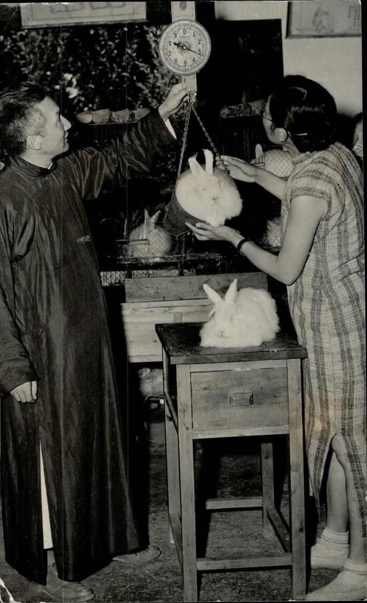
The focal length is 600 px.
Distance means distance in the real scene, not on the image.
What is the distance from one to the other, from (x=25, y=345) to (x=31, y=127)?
814 mm

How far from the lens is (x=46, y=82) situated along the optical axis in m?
4.18

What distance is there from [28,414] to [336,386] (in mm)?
1152

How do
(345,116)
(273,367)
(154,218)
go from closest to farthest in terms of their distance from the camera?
(273,367)
(345,116)
(154,218)

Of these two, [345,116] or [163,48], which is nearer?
[163,48]

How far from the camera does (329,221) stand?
2.10 metres

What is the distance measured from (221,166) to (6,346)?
1161 mm

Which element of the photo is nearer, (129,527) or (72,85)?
(129,527)

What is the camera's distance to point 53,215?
227cm

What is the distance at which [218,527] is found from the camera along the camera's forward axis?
277 cm

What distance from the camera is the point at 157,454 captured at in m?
3.82

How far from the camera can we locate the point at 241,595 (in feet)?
7.29

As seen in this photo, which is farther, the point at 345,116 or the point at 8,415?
the point at 345,116

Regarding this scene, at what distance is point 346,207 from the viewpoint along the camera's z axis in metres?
2.12

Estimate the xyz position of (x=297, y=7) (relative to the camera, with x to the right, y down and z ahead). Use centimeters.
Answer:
(56, -144, 294)

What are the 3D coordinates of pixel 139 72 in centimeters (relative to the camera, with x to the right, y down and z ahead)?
(-32, -168, 439)

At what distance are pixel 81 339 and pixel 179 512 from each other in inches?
38.0

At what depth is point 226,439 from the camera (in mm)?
3932

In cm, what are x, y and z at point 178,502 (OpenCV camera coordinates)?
(-2, 90, 270)

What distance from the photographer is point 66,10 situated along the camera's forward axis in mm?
2820

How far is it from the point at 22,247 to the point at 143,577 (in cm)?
137

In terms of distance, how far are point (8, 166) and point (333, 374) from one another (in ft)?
4.70

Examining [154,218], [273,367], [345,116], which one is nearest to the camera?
[273,367]
